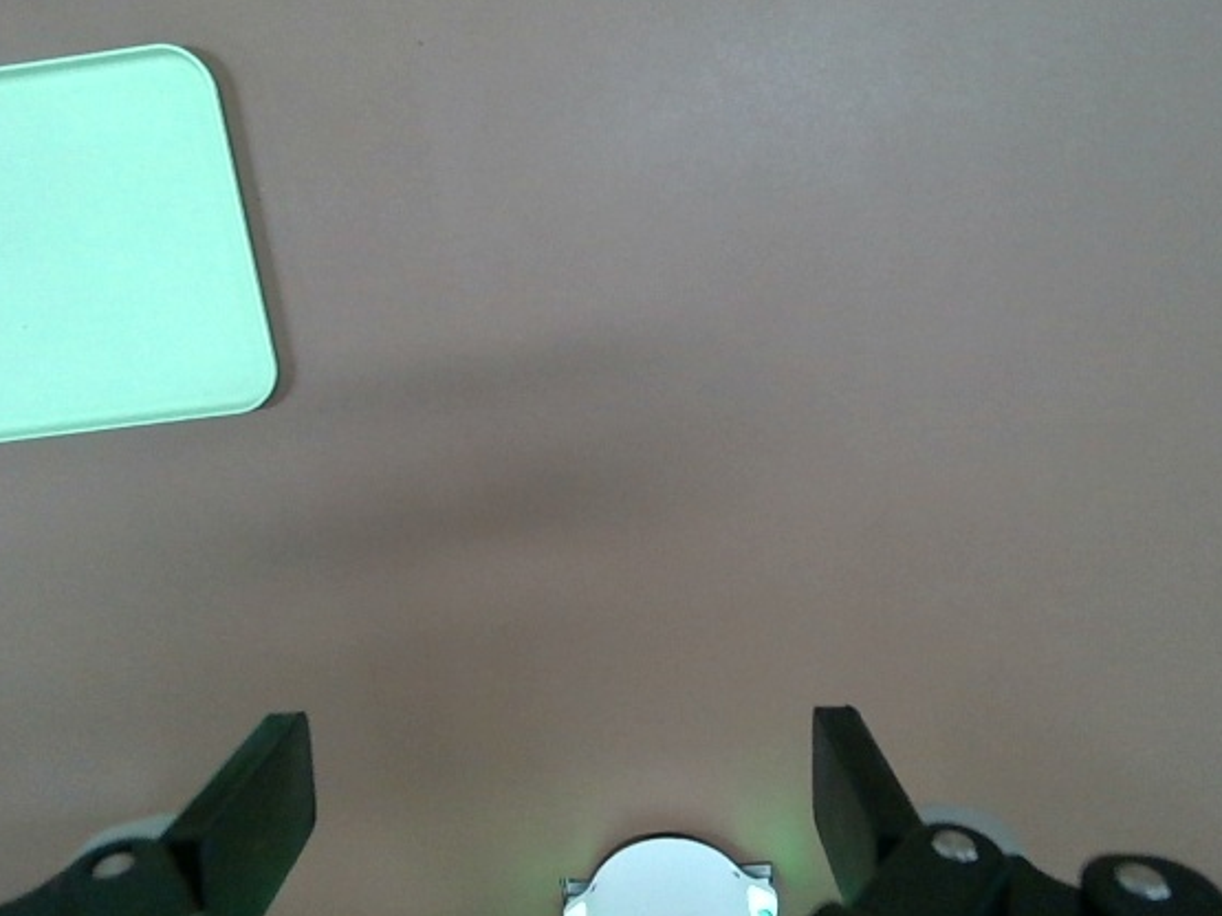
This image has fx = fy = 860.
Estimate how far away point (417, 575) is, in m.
0.68
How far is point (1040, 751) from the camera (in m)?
0.70
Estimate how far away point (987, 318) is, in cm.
61.8
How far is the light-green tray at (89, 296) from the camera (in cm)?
62.3
